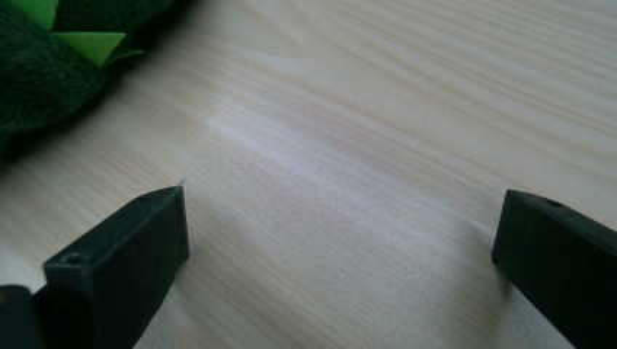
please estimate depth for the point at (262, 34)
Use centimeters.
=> 14.2 cm.
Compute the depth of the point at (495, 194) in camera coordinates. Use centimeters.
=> 10.6 cm.
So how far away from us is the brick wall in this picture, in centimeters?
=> Not in the image.
